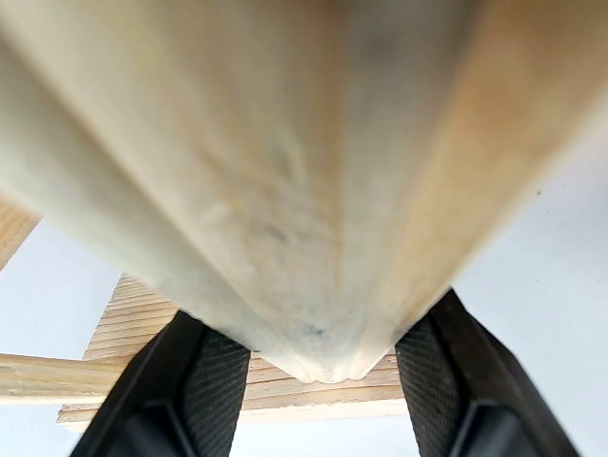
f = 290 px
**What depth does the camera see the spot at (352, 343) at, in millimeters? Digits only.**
68

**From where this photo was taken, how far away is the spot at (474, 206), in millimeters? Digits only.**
46

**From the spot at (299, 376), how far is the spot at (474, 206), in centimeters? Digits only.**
7.4

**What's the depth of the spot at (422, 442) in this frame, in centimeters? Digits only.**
6.7

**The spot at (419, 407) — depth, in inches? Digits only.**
2.6

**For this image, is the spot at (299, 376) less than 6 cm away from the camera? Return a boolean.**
False

